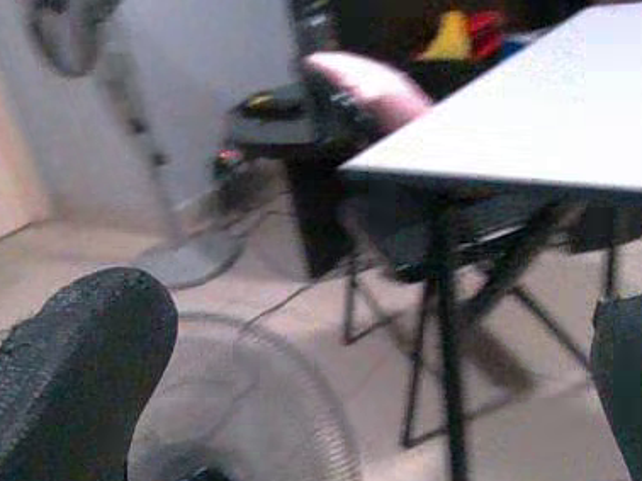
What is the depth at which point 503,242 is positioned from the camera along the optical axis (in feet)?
2.810

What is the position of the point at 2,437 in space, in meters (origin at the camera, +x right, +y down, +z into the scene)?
(-0.028, 0.018, 0.061)

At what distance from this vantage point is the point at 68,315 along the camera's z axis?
0.255 ft

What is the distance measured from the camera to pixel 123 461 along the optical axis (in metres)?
0.085

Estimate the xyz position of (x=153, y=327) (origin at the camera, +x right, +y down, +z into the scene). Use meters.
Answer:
(-0.023, 0.012, 0.095)

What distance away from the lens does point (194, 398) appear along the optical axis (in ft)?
2.808

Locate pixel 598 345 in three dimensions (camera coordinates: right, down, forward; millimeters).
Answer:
(40, 15, 100)

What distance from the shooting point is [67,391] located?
0.224 ft

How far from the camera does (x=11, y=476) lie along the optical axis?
0.060 metres

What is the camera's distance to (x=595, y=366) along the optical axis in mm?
101

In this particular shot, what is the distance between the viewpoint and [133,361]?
8.6 cm

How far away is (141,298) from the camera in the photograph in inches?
3.57
